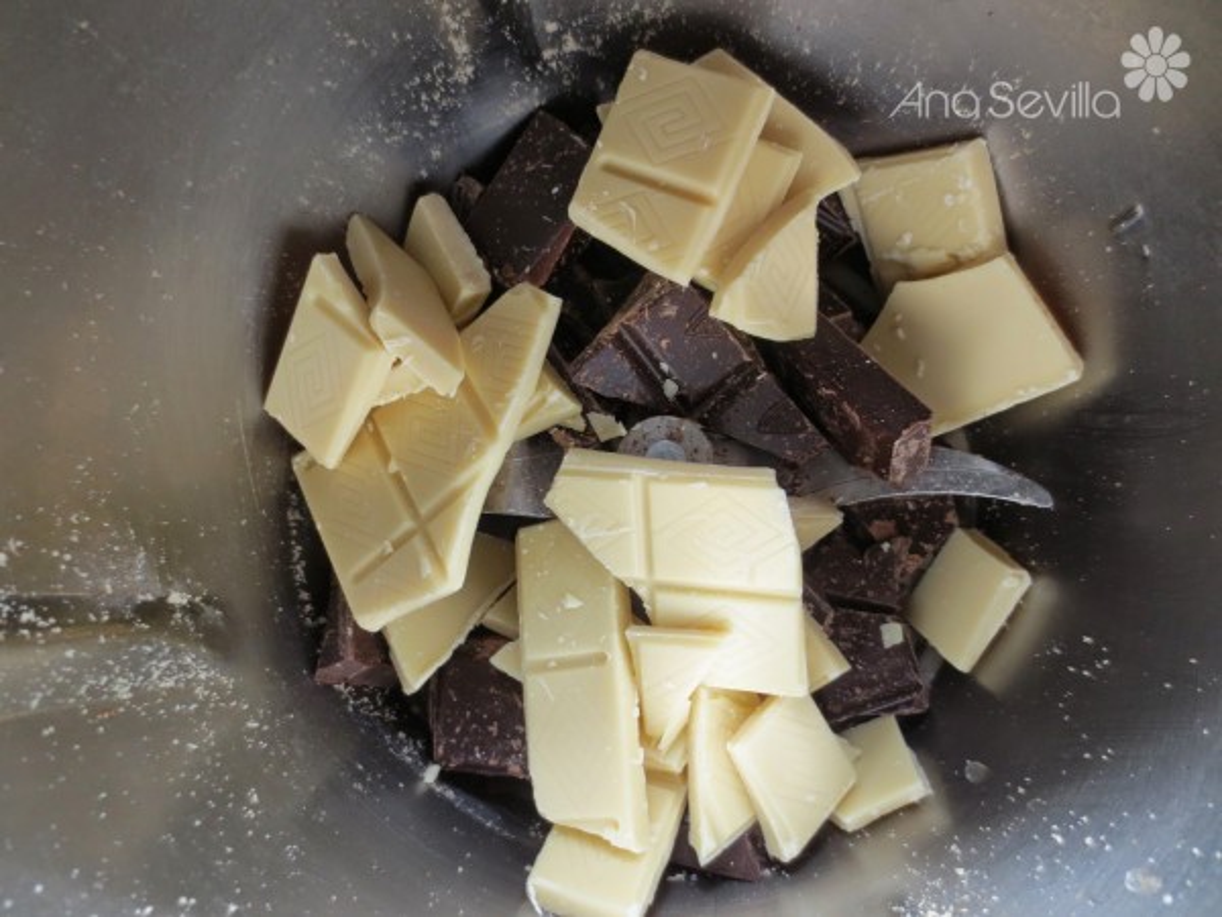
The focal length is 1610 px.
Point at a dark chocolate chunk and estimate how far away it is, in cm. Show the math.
Position in the image: (693, 371)
Edge pixels: (607, 325), (825, 445)
Size in pixels = √((825 − 607)² + (445 − 325)²) = 249 px
Real size ≈ 3.8 cm
Distance from the camera = focal length × real size / size in pixels = 1610 × 3.8 / 249 = 24.6 cm
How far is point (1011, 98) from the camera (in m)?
0.241
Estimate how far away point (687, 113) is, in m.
0.232
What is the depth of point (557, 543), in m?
0.245
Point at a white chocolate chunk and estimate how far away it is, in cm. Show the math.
Position in the image: (428, 469)
Edge pixels: (347, 596), (542, 294)
Size in pixels = √((542 − 347)² + (596 − 294)²) = 359 px
Real size ≈ 5.2 cm
Distance from the camera = focal length × real size / size in pixels = 1610 × 5.2 / 359 = 23.3 cm
